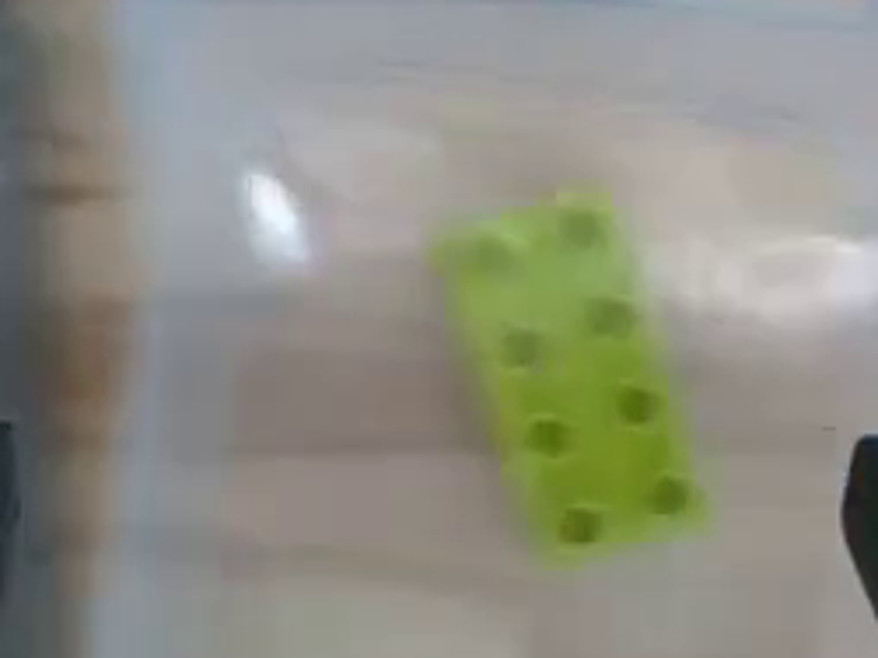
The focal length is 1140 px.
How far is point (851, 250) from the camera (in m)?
0.21
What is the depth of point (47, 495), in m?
0.22
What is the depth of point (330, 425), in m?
0.22
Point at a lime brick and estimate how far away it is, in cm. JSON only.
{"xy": [571, 376], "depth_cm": 20.2}
